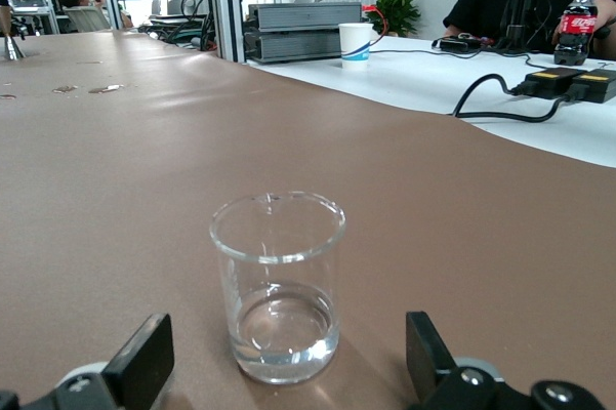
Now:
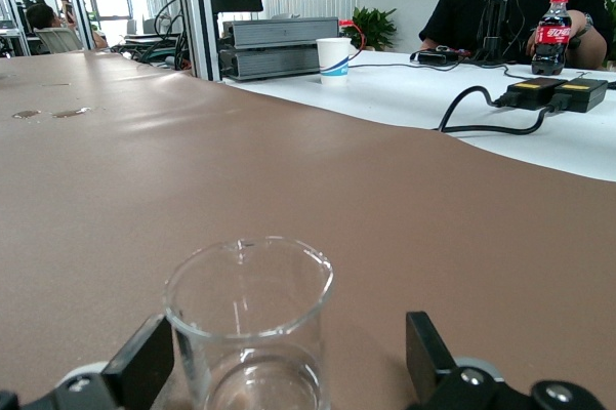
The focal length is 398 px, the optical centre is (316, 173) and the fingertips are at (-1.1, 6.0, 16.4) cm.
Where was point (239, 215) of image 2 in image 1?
[261, 185]
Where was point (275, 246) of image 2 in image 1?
[297, 199]
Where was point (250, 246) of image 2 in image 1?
[277, 199]
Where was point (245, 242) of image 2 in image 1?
[273, 196]
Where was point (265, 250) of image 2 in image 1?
[289, 203]
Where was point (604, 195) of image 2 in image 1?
[608, 181]
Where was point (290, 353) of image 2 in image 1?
[307, 291]
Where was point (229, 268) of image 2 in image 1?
[260, 216]
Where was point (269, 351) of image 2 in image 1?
[290, 288]
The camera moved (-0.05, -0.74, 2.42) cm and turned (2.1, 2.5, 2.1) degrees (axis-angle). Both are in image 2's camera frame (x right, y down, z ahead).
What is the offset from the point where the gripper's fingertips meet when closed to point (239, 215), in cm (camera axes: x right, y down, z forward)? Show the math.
Same point in image 1: (261, 185)
Lens distortion: small
With the camera's turn undone = (261, 185) rotated by (-2.1, -2.5, -2.1) degrees = (244, 202)
Shift in y = 202 − 215 = -13 px
Pixels from centre = 202 − 173 = 29 px
Depth = (focal length × move down − pixels from centre × move ahead) ÷ shift = (398 × (-0.74) − 29 × 2.42) ÷ (-13) = (-294.52 − 70.18) ÷ (-13) = -364.7 ÷ (-13) = 28.1 cm
Right of the camera = (x − centre x) × depth ÷ focal length = (239 − 316) × 28.1 ÷ 398 = -5.4 cm
Down from the camera = (y − centre y) × depth ÷ focal length = (215 − 173) × 28.1 ÷ 398 = 3.0 cm
Offset = (right, down, depth) − fingertips = (-5.4, 3.0, 28.1) − (-1.1, 6.0, 16.4) = (-4.3, -3.0, 11.7) cm
If I closed now, would that point be between the fingertips? no
